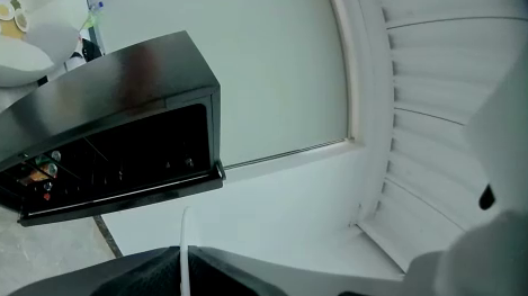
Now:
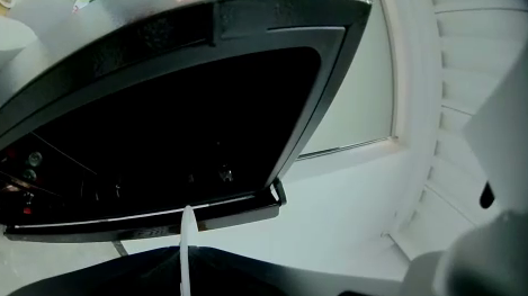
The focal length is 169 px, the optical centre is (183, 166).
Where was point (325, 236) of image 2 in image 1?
[293, 226]
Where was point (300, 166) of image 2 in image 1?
[264, 165]
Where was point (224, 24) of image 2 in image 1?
[168, 103]
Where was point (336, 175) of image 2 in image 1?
[293, 171]
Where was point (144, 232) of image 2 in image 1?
[139, 201]
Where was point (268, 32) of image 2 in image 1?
[181, 103]
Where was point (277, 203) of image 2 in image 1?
[221, 178]
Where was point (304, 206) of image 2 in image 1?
[269, 198]
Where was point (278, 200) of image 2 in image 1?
[221, 176]
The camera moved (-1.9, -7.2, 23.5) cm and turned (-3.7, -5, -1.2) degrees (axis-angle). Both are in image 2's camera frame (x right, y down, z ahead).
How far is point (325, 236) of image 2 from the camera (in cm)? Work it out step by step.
Same point in image 1: (293, 226)
Lens distortion: too large to triangulate
Depth by eye ≈ 106.7 cm
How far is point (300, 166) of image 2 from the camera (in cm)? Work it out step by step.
Same point in image 1: (264, 165)
Lens distortion: too large to triangulate
Depth by eye ≈ 101.8 cm
